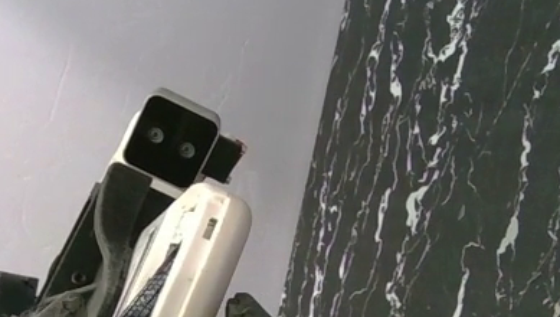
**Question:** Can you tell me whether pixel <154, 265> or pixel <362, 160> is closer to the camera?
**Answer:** Going with pixel <154, 265>.

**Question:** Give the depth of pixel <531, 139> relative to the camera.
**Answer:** I'd say 45.7 centimetres.

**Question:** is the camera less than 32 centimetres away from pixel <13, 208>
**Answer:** No.

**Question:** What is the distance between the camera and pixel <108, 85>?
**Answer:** Maybe 75.0 centimetres.

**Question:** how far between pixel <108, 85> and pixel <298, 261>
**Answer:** approx 31.7 centimetres

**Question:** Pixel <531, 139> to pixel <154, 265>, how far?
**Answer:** I'd say 36.5 centimetres.

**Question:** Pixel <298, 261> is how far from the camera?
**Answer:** Somewhere near 77.7 centimetres.

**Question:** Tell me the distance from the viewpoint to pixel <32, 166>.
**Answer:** 72.1 centimetres or so.

